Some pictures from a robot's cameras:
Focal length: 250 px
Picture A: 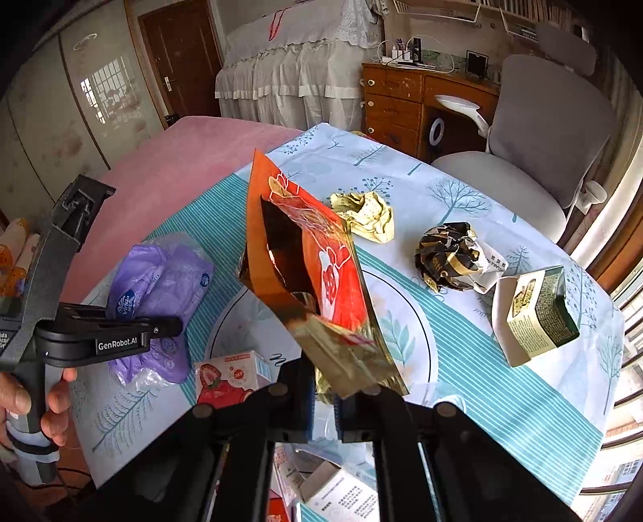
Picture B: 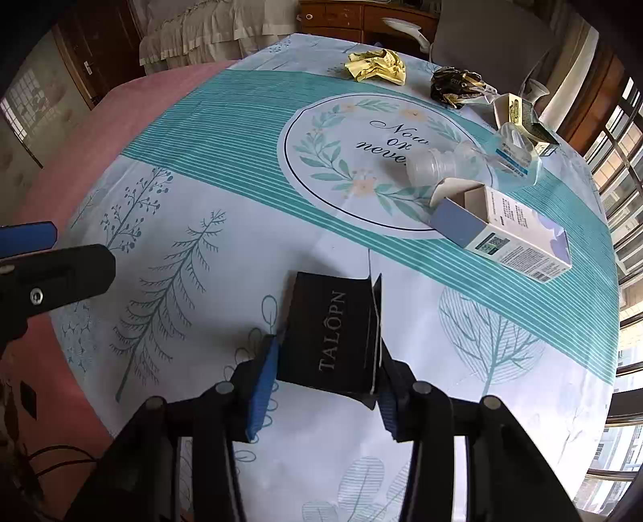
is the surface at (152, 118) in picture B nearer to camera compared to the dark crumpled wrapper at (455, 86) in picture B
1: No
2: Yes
1
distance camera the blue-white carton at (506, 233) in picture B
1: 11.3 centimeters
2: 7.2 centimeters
1
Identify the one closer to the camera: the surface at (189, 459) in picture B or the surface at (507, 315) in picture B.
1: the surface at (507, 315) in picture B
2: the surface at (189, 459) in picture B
2
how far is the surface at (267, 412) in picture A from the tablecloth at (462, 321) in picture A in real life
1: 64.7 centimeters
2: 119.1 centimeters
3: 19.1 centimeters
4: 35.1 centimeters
3
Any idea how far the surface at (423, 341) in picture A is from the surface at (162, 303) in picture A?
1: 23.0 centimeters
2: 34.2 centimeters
1
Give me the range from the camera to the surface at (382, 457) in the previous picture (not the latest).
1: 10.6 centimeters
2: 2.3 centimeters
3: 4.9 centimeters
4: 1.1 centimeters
3
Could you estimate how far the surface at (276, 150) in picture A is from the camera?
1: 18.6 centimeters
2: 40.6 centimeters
2
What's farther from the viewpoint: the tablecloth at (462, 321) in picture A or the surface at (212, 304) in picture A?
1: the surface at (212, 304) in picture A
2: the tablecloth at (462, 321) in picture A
1
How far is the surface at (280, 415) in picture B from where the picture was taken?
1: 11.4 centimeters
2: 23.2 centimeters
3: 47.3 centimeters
1
